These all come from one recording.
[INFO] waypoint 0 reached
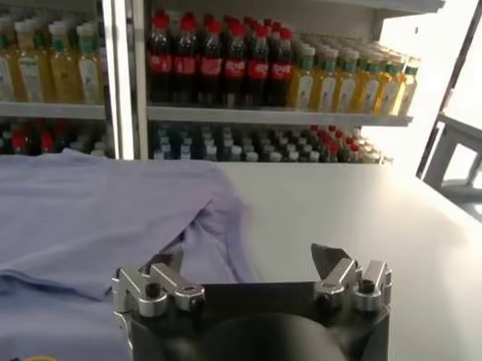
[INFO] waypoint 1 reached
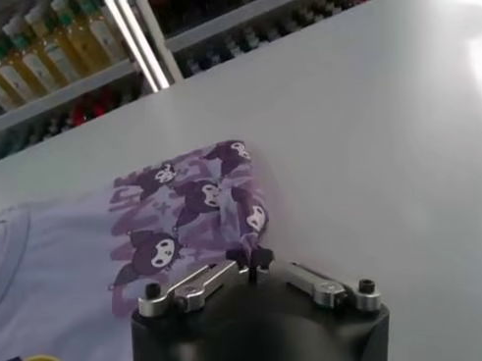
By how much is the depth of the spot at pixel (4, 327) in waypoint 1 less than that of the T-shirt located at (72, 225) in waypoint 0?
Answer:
53 mm
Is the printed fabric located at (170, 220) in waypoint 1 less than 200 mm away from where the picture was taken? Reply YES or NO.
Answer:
NO
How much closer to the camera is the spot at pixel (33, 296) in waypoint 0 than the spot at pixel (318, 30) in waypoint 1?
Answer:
235 mm
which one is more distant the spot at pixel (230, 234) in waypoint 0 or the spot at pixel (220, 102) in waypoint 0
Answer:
The spot at pixel (220, 102) in waypoint 0
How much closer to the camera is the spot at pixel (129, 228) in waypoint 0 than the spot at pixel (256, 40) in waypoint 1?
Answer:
756 mm
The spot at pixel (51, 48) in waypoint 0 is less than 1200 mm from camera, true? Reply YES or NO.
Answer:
YES
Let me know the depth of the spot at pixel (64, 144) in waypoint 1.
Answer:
481 mm
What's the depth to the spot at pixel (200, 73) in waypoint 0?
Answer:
948 mm
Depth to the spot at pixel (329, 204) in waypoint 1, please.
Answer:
246 mm
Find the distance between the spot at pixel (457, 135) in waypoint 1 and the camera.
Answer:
253 mm
